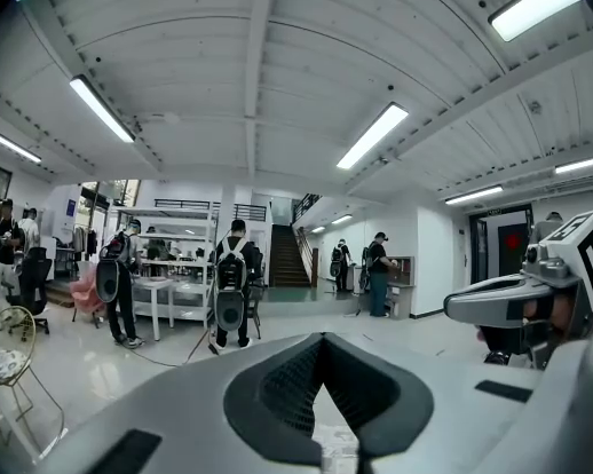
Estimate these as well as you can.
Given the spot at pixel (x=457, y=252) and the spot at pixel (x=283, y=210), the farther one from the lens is the spot at pixel (x=283, y=210).
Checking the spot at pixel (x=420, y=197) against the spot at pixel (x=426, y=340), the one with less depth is the spot at pixel (x=426, y=340).
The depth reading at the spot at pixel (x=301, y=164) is three hundred three centimetres.
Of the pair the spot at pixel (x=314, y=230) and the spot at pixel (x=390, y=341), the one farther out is the spot at pixel (x=314, y=230).
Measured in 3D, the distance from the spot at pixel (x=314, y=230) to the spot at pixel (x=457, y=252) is four hundred fourteen centimetres.
